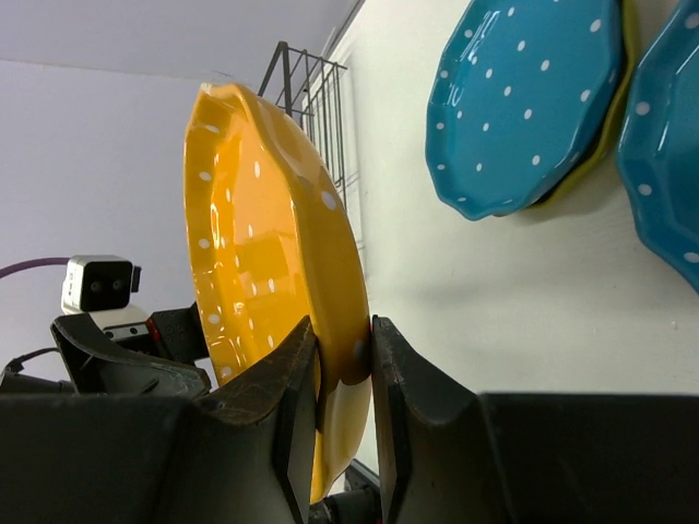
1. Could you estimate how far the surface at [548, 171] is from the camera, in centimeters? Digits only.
27.1
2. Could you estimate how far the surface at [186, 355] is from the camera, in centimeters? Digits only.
34.0
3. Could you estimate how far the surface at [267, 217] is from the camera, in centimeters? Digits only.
20.3
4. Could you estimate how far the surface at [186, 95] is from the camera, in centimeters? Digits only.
87.7
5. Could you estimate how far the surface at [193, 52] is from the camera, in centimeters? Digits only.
80.1
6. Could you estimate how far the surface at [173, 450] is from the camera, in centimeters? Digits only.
3.2
